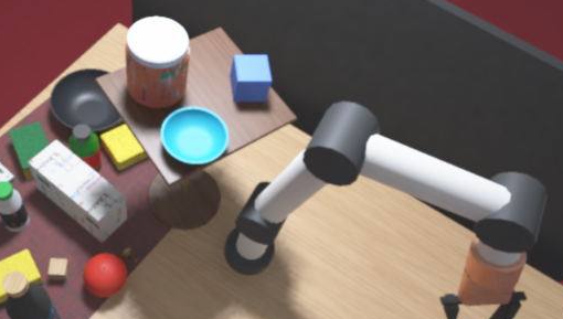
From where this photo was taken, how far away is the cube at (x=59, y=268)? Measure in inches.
35.4
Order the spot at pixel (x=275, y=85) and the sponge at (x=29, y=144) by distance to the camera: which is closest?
sponge at (x=29, y=144)
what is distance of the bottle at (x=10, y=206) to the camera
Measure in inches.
34.3
